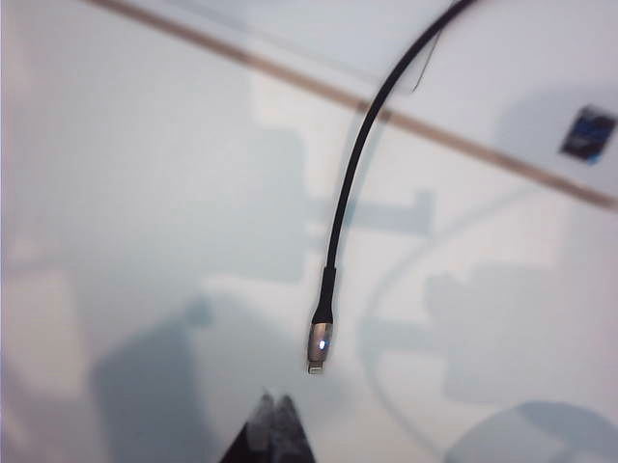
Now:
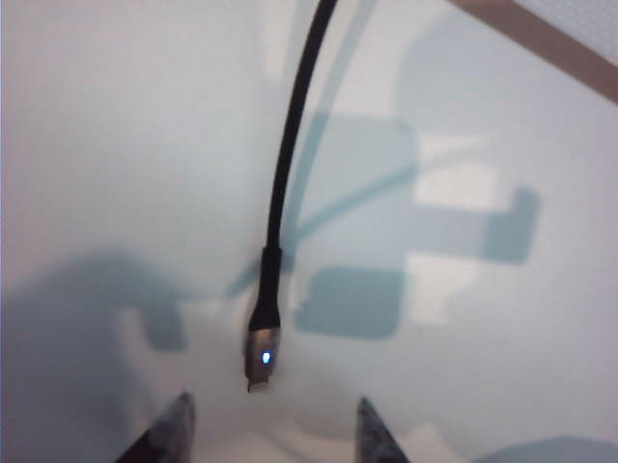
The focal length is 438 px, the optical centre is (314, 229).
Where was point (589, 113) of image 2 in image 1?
[489, 175]
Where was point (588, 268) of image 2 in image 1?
[517, 273]
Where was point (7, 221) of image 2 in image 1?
[134, 287]
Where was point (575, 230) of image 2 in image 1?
[501, 248]
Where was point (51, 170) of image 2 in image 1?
[165, 250]
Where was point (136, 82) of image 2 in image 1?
[217, 191]
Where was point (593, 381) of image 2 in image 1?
[545, 357]
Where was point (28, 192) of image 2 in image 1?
[149, 266]
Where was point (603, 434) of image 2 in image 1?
[566, 401]
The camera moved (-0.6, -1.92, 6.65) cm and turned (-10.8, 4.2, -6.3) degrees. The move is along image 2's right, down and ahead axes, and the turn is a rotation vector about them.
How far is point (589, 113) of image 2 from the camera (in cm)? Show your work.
In image 1: (489, 175)
Lens distortion: small
Without the rotation = (489, 175) rotated by (10.8, -4.2, 6.3) degrees = (468, 109)
Shift in x = 468 - 589 = -121 px
Pixels from centre = 468 - 314 = 154 px
Depth = (focal length × move right - pixels from centre × move ahead) / shift = (438 × (-0.6) - 154 × 6.65) / (-121) = (-262.8 - 1024.1) / (-121) = -1286.9 / (-121) = 10.6 cm
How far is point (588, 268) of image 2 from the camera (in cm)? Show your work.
In image 1: (517, 273)
Lens distortion: small
Without the rotation = (517, 273) rotated by (10.8, -4.2, 6.3) degrees = (477, 210)
Shift in x = 477 - 588 = -111 px
Pixels from centre = 477 - 314 = 163 px
Depth = (focal length × move right - pixels from centre × move ahead) / shift = (438 × (-0.6) - 163 × 6.65) / (-111) = (-262.8 - 1083.95) / (-111) = -1346.75 / (-111) = 12.1 cm
